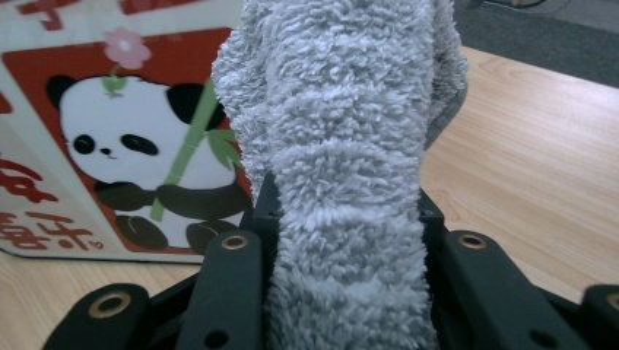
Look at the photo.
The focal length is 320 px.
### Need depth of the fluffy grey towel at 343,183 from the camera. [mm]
69 mm

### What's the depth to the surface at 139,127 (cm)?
17.5 cm

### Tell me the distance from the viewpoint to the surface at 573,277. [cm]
20.9 cm

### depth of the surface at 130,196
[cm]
21.5 cm

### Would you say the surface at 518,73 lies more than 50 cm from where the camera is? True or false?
False

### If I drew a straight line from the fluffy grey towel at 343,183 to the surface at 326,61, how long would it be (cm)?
2.6 cm

